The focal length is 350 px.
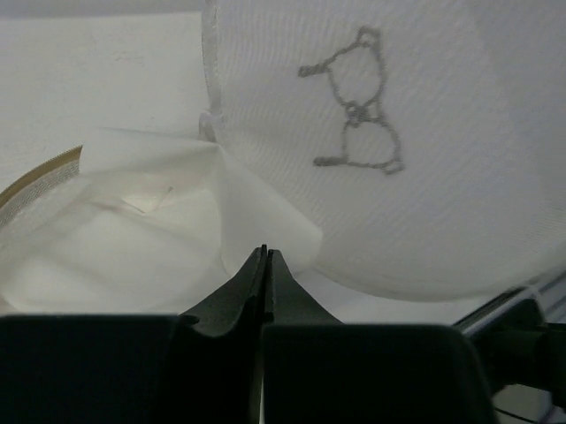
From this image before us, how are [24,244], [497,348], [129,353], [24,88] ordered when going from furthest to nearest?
[497,348]
[24,88]
[24,244]
[129,353]

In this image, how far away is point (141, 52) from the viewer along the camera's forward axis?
0.344 meters

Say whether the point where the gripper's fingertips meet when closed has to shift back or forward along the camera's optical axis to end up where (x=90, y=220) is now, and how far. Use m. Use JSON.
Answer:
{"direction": "forward", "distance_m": 0.138}

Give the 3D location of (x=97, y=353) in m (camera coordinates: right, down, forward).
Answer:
(-0.017, 0.013, 0.032)

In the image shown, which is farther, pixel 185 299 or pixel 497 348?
pixel 497 348

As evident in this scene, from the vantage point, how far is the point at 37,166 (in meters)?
0.287

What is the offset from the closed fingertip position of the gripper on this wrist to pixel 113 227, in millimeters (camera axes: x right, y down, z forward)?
(-137, -6, 143)

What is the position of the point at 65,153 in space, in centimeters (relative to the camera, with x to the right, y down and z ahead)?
(-18.6, -5.3, 29.5)

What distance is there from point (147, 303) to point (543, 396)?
0.506 meters

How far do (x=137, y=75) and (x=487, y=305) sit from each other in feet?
1.672

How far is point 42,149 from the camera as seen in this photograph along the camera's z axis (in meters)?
0.293

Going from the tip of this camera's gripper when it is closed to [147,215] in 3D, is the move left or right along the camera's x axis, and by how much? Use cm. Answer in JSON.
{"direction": "left", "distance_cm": 11.3}

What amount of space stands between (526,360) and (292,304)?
42.3cm

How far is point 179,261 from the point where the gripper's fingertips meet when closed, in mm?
180

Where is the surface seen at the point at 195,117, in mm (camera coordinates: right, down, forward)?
(-88, -99, 353)

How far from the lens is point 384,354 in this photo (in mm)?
32

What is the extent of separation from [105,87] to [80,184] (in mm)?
101

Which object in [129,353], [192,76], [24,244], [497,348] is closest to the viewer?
[129,353]

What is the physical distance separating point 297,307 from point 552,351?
15.80 inches

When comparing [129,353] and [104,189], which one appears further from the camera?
[104,189]

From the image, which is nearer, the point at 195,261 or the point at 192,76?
the point at 195,261

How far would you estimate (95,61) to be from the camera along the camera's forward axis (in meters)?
0.325

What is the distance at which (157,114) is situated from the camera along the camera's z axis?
1.108ft

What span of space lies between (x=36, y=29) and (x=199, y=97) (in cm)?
15.2

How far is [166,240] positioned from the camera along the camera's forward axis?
305 mm

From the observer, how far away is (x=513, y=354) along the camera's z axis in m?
0.395

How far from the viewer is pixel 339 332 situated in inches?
1.31
